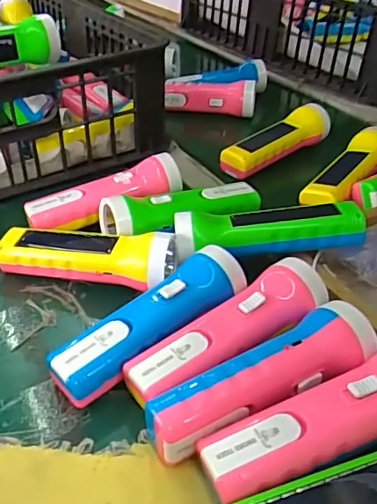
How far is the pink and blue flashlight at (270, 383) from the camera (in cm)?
33.7
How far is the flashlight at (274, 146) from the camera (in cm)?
64.9
